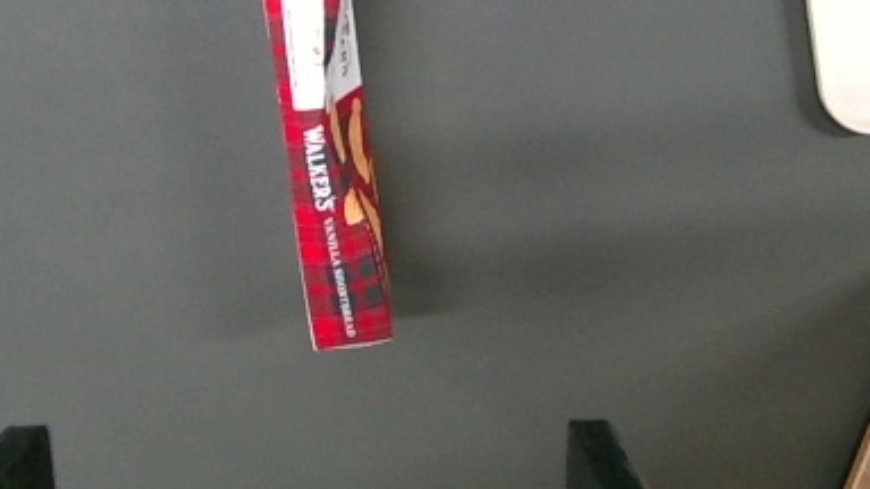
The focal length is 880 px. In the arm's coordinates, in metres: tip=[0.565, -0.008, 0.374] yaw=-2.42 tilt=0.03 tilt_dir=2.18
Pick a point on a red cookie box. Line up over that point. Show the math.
Red cookie box: at (331, 136)
Where the gripper would land: (342, 145)
Error right in the picture ≈ -0.005 m
Error up in the picture ≈ 0.006 m
Picture right, in the arm's axes = (cos(yaw), sin(yaw)) = (cos(-2.42), sin(-2.42)) = (-0.751, -0.661)
Picture up, in the arm's axes = (-sin(yaw), cos(yaw)) = (0.661, -0.751)
Move = error right × picture right + error up × picture up = -0.005 × (-0.751, -0.661) + 0.006 × (0.661, -0.751) = (0.008, -0.001) m
Target = tip + move = (0.565, -0.008) + (0.008, -0.001) = (0.573, -0.009) m
Distance to move = √(0.008² + (-0.001)²) = 0.008 m
Lined up before the move (within 0.02 m)? 0.008 < 0.02, so yes
